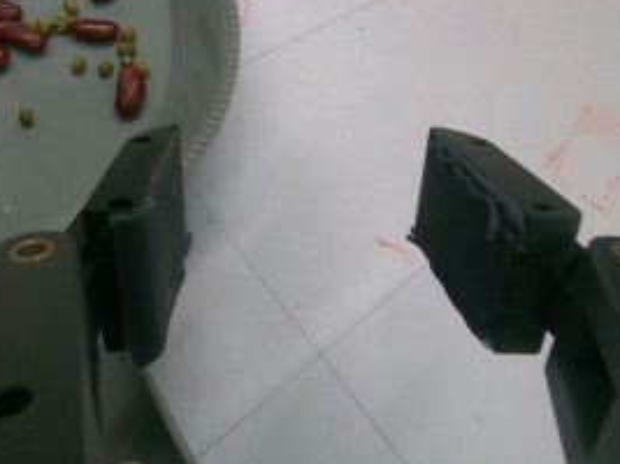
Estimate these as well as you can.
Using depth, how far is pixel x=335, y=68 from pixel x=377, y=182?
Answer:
4.7 cm or so.
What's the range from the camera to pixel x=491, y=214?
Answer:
Looks like 7.7 cm.
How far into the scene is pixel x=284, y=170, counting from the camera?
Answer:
I'd estimate 16.1 cm.
